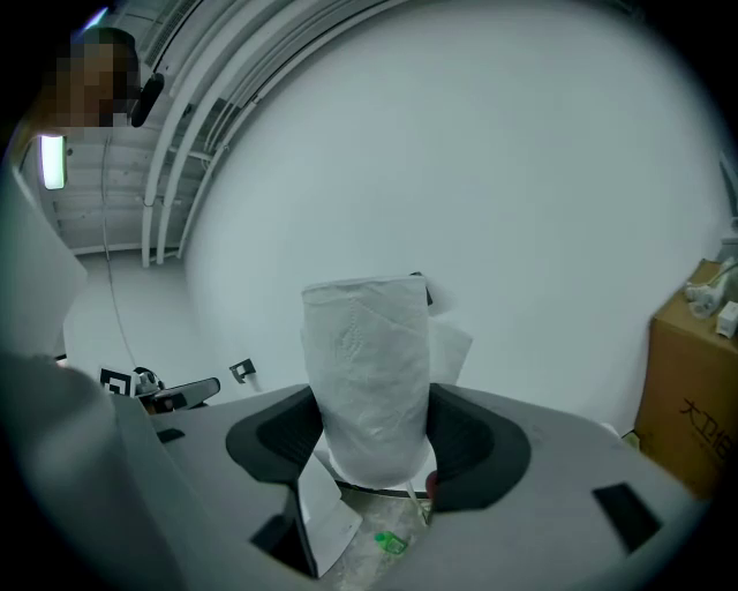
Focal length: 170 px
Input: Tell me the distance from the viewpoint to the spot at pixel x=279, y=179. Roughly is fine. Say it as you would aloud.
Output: Seventy centimetres.
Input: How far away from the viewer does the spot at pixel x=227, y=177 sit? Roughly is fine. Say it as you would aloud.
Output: Ninety-two centimetres.
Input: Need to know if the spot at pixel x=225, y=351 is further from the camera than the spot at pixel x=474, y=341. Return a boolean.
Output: True
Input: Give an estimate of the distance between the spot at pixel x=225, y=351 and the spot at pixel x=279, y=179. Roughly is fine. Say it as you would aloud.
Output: One hundred forty-seven centimetres.
